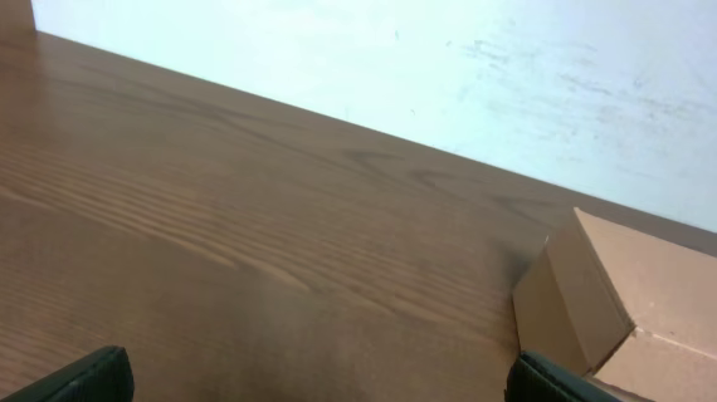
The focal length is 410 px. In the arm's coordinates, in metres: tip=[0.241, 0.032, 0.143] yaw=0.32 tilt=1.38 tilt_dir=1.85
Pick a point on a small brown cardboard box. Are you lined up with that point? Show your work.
Small brown cardboard box: at (614, 293)
Going straight down, the gripper lands: below the picture
Offset right in the picture ~ 0.190 m
Offset up in the picture ~ 0.112 m
Picture right, in the arm's axes = (cos(yaw), sin(yaw)) = (cos(0.32), sin(0.32)) = (0.949, 0.315)
Picture up, in the arm's axes = (-sin(yaw), cos(yaw)) = (-0.315, 0.949)
Move = offset right * picture right + offset up * picture up = 0.190 * (0.949, 0.315) + 0.112 * (-0.315, 0.949) = (0.145, 0.166) m
New position = tip + move = (0.241, 0.032) + (0.145, 0.166) = (0.386, 0.198) m
Distance to move = sqrt(0.145**2 + 0.166**2) = 0.220 m
Lined up (within 0.02 m)? 0.220 >= 0.02, so no
